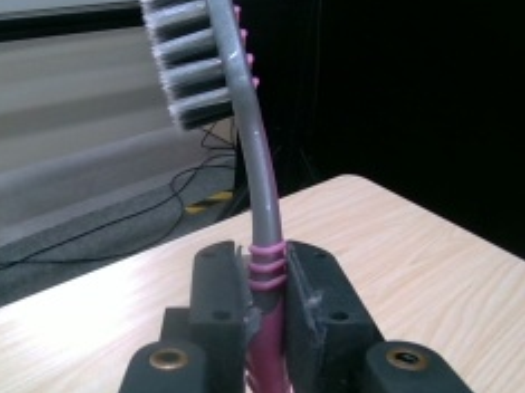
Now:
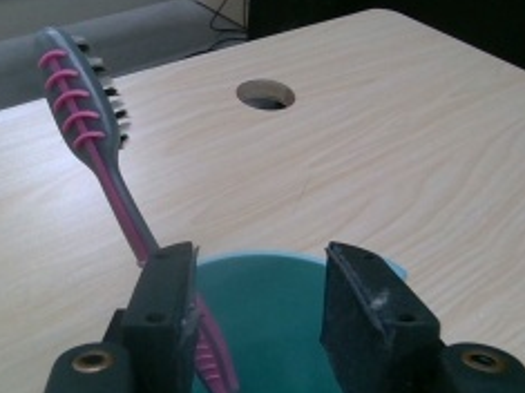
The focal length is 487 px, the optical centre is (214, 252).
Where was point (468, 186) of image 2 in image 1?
hidden
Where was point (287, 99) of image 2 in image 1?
hidden
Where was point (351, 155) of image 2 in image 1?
hidden
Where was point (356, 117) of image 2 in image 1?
hidden
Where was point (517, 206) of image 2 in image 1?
[470, 375]
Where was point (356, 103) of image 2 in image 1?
hidden
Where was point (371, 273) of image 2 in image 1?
on the gripper
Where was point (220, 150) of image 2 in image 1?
hidden
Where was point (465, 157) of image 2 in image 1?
[425, 326]
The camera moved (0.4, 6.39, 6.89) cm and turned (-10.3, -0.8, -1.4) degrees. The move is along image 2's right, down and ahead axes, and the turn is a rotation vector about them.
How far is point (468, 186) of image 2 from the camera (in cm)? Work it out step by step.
In image 1: hidden, so can't triangulate
Depth ≈ 33.7 cm
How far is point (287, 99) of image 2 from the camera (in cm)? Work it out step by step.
In image 1: hidden, so can't triangulate
Depth ≈ 40.4 cm
